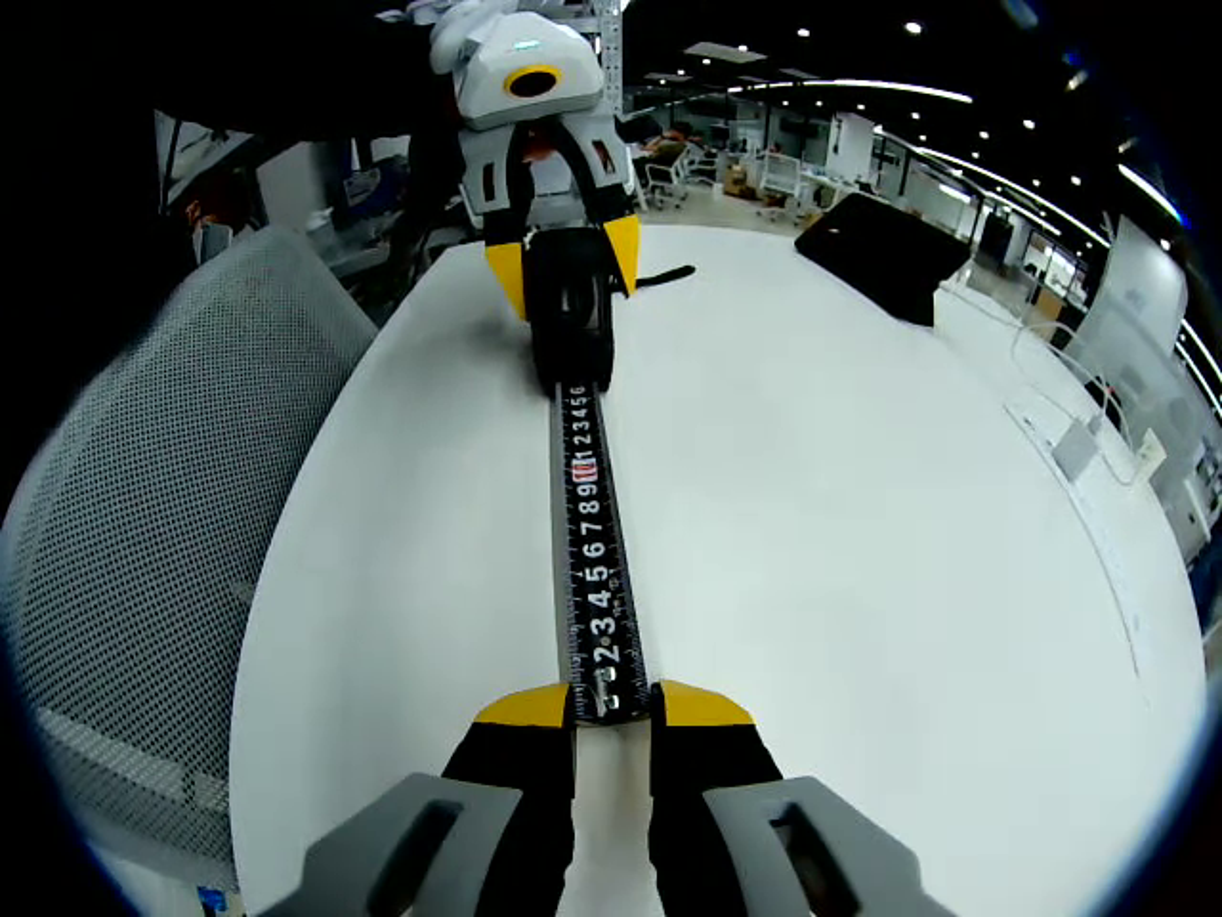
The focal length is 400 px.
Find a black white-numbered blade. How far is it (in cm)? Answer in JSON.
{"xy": [608, 679], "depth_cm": 11.6}
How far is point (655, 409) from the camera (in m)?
0.216
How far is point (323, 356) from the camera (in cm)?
26.2
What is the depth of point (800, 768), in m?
0.103
